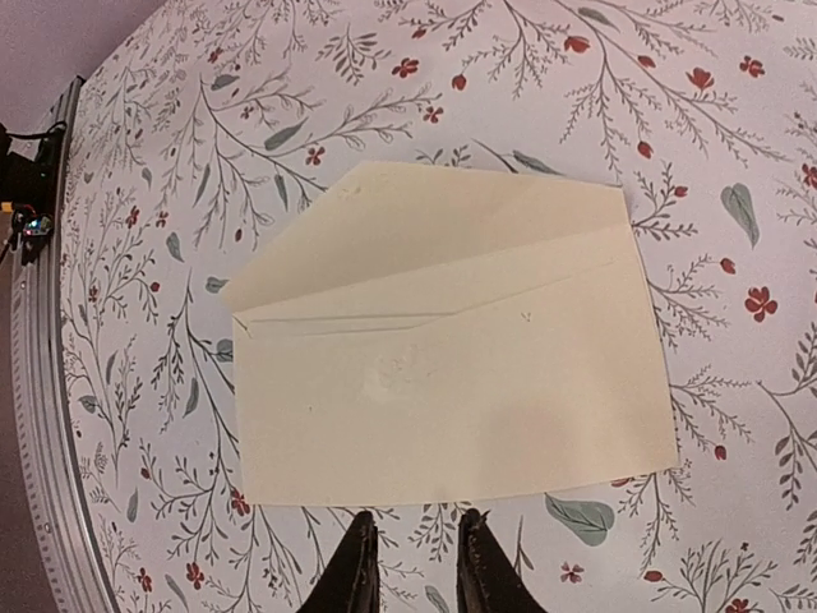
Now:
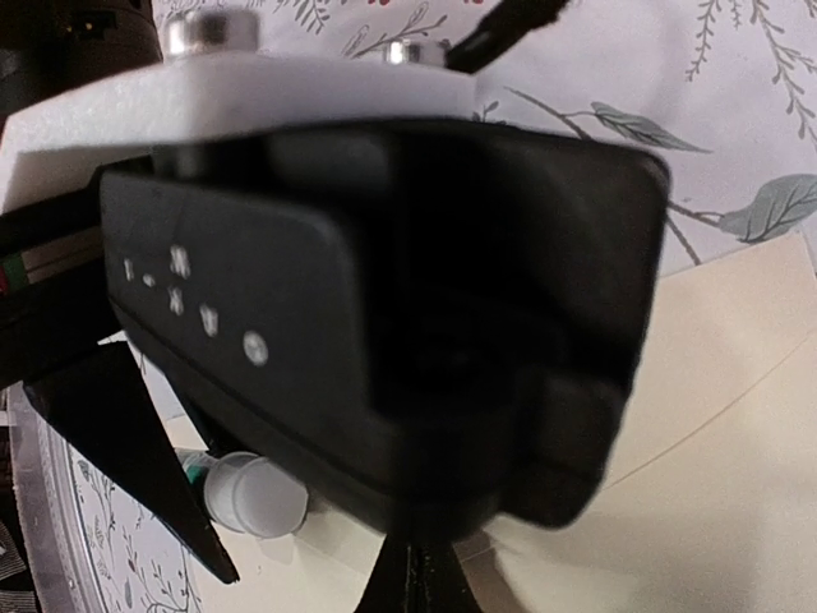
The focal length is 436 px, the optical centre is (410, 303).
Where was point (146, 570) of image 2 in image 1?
[165, 469]
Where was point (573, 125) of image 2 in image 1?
[503, 160]
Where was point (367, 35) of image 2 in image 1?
[391, 95]
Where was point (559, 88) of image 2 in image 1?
[498, 142]
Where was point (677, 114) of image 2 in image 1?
[552, 158]
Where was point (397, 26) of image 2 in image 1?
[411, 94]
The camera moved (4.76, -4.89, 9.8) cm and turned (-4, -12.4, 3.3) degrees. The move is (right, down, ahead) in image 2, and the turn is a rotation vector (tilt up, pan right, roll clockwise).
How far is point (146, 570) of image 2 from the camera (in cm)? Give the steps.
Same point in image 1: (165, 469)
Lens distortion: too large to triangulate
Depth ≈ 17.9 cm
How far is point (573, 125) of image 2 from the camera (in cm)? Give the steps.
Same point in image 1: (503, 160)
Lens distortion: too large to triangulate
Depth ≈ 9.1 cm
